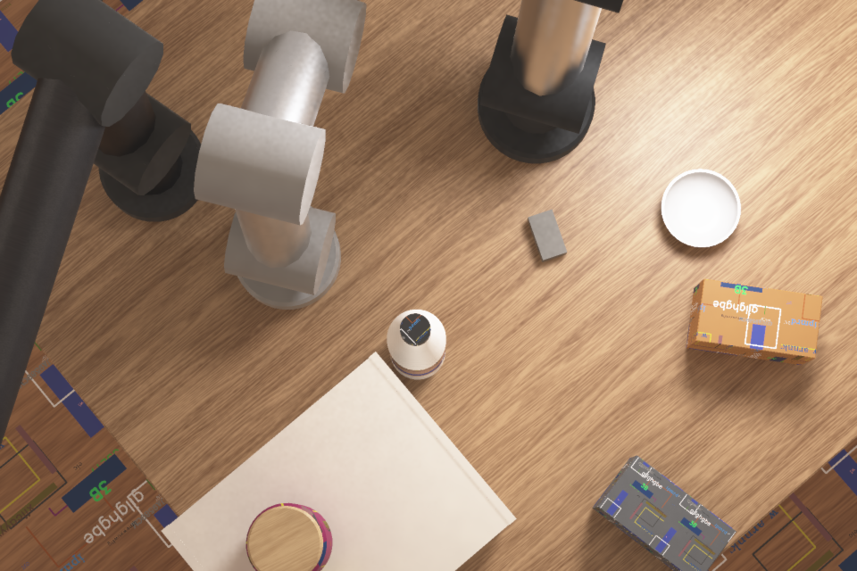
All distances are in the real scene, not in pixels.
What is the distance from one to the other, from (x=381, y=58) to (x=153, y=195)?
0.295 metres

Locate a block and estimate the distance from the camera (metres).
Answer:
(546,235), 1.966 metres

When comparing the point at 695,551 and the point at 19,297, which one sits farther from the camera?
the point at 695,551

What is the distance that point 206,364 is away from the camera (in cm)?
196.6

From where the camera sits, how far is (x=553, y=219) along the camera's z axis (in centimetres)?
196.9

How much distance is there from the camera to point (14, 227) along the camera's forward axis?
1542 mm

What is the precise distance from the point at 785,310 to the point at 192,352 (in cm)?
63.6

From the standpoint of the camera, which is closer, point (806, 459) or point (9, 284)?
point (9, 284)

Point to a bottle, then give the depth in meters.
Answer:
(417, 343), 1.736 meters

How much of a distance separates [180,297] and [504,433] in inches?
15.07

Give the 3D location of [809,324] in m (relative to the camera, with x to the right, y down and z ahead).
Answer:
(0.398, 0.041, 1.892)

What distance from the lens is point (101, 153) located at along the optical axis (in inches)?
69.72

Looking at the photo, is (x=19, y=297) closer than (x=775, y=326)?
Yes

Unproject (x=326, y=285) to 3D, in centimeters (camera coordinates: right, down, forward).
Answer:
(-11.0, 0.0, 194.4)

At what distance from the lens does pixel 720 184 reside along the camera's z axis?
1.977 metres

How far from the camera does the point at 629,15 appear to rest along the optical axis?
2017mm

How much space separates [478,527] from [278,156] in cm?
40.7

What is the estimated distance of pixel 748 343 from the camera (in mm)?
1889

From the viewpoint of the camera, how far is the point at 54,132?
153.1 cm
